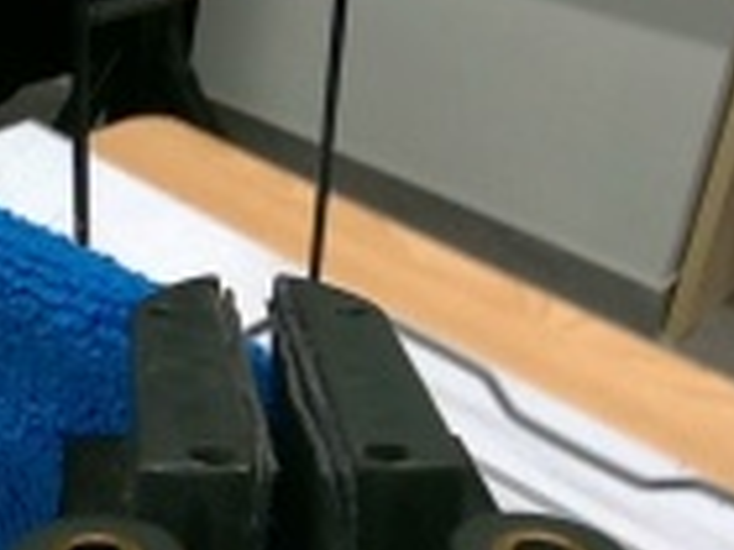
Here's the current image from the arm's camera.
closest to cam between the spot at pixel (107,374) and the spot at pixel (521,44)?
The spot at pixel (107,374).

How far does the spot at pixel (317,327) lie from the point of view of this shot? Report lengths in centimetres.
10 centimetres.

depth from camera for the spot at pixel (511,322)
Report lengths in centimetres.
56 centimetres.

